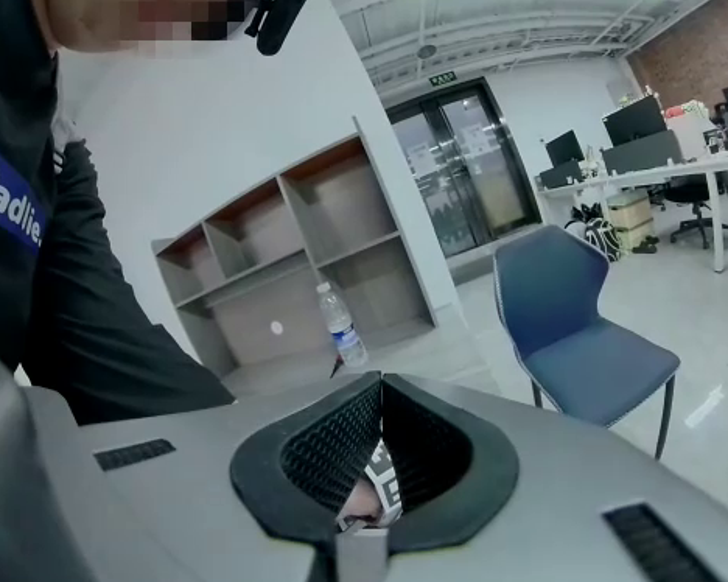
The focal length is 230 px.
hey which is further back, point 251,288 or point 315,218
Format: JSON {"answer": "point 251,288"}
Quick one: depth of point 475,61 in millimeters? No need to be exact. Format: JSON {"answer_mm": 2034}
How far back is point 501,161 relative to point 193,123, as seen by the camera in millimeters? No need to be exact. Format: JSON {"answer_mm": 2059}
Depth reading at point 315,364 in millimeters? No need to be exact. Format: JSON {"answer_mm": 714}
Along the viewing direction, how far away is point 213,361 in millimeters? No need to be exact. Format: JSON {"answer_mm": 879}
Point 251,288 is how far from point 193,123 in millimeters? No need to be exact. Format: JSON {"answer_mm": 709}
